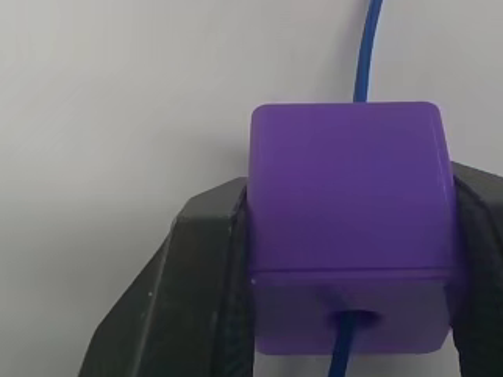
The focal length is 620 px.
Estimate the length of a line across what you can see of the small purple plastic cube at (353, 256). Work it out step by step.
Actual span ≈ 3.7 cm
Endpoints: (352, 103), (355, 351)
Span in pixels = √((355 − 352)² + (351 − 103)²) = 248 px
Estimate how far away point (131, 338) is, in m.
0.06
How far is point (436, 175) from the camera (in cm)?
8.3
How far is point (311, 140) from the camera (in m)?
0.09
